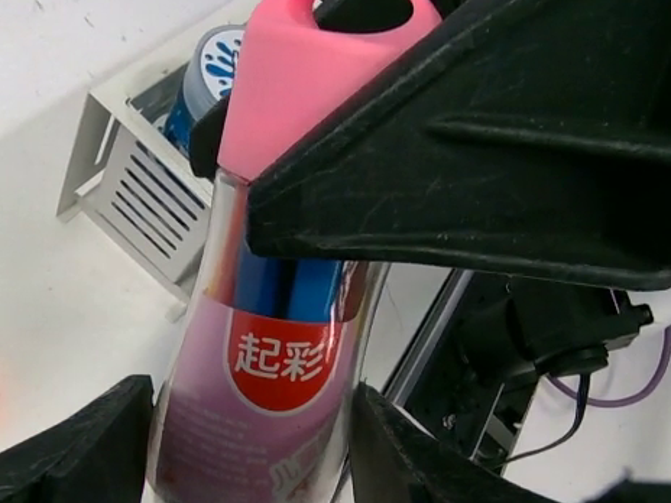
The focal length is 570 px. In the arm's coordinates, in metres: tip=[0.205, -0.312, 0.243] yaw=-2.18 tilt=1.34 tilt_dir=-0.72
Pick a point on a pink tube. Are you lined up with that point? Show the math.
Pink tube: pixel (261, 415)
Going straight down, the gripper lands at: (248, 395)
Error right in the image ≈ -0.008 m (measured parallel to the ground, though from here the point appears right of the landing spot)
Error up in the image ≈ -0.013 m
Image right, in the arm's axes = (cos(yaw), sin(yaw)) = (cos(-2.18), sin(-2.18)) = (-0.572, -0.820)
Image up, in the arm's axes = (-sin(yaw), cos(yaw)) = (0.820, -0.572)
Move = error right * image right + error up * image up = -0.008 * (-0.572, -0.820) + (-0.013) * (0.820, -0.572) = (-0.006, 0.014) m
Target = tip + move = (0.205, -0.312) + (-0.006, 0.014) = (0.199, -0.298) m
Length of the move = sqrt((-0.006)^2 + 0.014^2) = 0.015 m
Lined up (within 0.02 m)? 0.015 < 0.02, so yes
